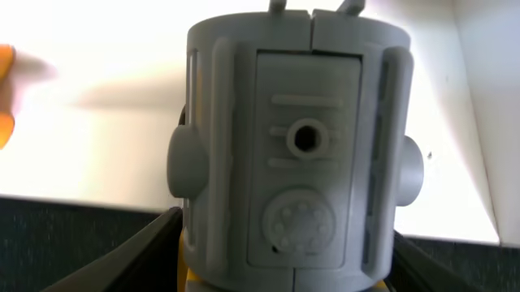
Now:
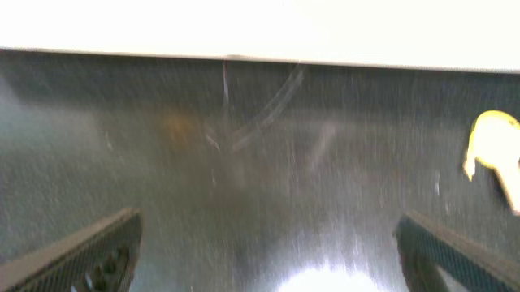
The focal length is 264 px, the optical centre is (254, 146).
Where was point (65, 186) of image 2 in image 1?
out of view
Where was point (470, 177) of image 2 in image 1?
out of view
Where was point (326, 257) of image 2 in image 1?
out of view
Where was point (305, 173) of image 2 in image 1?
out of view
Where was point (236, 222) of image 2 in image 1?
out of view
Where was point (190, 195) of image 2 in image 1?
out of view
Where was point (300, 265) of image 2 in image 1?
out of view
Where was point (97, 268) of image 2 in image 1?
on the gripper
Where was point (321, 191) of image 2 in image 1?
out of view
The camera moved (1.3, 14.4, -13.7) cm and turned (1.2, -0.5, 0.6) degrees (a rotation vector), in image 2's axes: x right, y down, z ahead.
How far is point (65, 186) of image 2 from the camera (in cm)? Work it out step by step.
Same point in image 1: out of view, so can't triangulate
Depth by eye ≈ 31.7 cm
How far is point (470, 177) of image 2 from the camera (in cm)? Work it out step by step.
Same point in image 1: out of view, so can't triangulate
Depth by eye ≈ 31.1 cm
